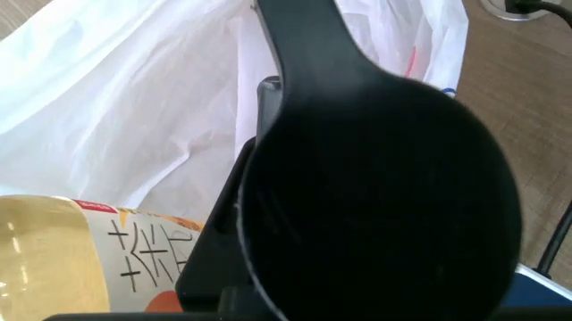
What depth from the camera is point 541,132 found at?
0.590 feet

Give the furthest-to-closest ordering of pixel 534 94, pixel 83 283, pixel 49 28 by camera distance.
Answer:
pixel 534 94
pixel 49 28
pixel 83 283

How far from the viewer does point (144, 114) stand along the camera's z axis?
206 mm

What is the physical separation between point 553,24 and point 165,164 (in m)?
0.29

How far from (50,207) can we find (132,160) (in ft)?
0.45

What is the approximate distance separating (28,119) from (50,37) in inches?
1.84

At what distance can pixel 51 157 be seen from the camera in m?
0.18

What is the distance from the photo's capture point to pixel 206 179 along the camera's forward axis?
20.3 cm

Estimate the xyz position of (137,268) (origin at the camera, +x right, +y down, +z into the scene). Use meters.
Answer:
(-0.047, 0.036, 0.093)

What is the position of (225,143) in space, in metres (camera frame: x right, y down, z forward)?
(-0.042, -0.011, 0.207)

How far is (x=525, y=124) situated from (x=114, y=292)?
9.13 inches

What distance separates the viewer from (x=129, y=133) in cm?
20.4

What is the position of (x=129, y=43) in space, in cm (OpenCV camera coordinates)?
(-9.3, -6.9, 17.4)

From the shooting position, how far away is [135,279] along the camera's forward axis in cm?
9.0

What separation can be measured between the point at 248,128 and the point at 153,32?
0.280 feet

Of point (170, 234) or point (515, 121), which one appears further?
point (515, 121)

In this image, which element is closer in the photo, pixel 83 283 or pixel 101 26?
pixel 83 283

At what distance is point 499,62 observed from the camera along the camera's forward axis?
0.20 metres

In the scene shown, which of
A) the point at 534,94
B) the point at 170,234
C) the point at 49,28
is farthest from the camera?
the point at 534,94

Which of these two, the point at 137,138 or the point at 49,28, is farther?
the point at 137,138

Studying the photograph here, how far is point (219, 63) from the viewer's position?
21.9cm

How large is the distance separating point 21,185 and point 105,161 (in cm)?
4.6

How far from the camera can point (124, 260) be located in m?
0.09
